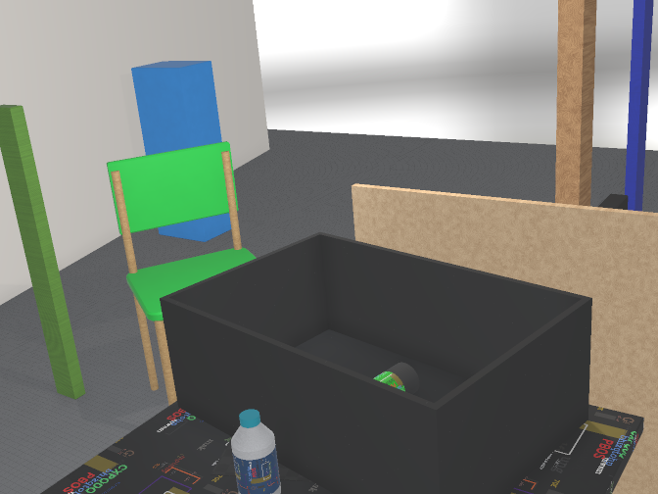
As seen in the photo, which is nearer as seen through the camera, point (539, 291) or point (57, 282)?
point (539, 291)

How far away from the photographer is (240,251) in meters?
2.802

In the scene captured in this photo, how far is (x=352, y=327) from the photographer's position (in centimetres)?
163.1

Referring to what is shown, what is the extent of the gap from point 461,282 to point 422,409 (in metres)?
0.445

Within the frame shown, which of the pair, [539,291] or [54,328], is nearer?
[539,291]

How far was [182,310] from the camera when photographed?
132.4cm

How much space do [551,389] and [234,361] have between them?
1.618 ft

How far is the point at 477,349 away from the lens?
140.8 centimetres

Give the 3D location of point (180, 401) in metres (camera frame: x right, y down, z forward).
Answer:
(-0.272, 0.282, 1.431)

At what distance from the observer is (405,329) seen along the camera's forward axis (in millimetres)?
1522

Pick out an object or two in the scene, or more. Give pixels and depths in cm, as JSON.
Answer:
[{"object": "bottle", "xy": [255, 456], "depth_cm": 113.1}]

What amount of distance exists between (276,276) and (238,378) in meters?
0.324

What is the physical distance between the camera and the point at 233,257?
2751mm

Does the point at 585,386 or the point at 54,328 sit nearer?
the point at 585,386

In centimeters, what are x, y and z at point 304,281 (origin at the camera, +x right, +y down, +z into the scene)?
(-5.1, 7.1, 160.6)

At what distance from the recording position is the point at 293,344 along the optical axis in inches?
63.68

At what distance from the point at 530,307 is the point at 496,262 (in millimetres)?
455

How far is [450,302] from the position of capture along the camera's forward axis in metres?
1.418
